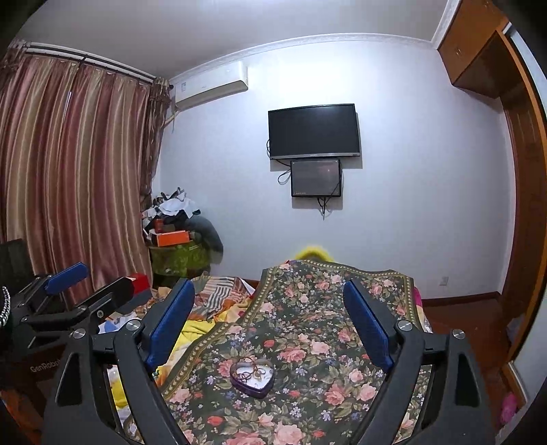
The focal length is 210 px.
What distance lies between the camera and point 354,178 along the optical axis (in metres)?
1.542

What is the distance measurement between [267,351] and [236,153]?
1.726 metres

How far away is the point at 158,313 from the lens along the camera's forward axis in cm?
9.1

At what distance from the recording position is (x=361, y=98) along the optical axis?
140.7 cm

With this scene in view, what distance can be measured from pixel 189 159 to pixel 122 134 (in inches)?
31.23

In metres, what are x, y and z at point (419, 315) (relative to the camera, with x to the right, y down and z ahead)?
(0.668, 0.389, 0.685)

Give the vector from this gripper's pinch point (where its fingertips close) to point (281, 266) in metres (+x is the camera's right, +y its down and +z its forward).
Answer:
(0.070, 0.156, 0.890)

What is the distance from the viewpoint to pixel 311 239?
174.5cm

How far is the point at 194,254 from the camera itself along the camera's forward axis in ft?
5.979

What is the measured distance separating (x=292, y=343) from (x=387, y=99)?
6.130ft

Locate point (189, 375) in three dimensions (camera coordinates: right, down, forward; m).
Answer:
(-0.194, 0.376, 0.410)

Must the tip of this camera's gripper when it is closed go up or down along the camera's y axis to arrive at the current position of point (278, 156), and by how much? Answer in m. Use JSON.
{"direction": "up", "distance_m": 0.611}

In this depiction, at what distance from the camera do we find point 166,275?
1.757 metres

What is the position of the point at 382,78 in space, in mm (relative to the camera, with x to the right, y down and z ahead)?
(1009, -1288, 1298)

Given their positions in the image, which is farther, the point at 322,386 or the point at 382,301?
the point at 382,301

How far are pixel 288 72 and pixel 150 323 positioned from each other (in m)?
2.114

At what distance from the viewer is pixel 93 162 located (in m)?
1.346

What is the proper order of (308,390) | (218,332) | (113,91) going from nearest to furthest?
(308,390) < (218,332) < (113,91)

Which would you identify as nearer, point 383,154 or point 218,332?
point 218,332

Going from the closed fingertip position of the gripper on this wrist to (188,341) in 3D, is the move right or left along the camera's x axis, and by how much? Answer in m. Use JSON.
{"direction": "left", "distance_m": 0.257}

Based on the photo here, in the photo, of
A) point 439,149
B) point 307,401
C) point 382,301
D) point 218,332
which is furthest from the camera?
point 439,149

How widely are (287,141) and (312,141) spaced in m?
0.209

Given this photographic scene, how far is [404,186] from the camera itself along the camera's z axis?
140.4 cm

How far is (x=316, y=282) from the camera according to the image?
956mm

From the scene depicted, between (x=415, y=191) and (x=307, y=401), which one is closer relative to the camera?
(x=307, y=401)

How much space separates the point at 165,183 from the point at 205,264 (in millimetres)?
1040

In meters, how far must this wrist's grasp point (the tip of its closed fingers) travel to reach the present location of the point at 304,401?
0.388
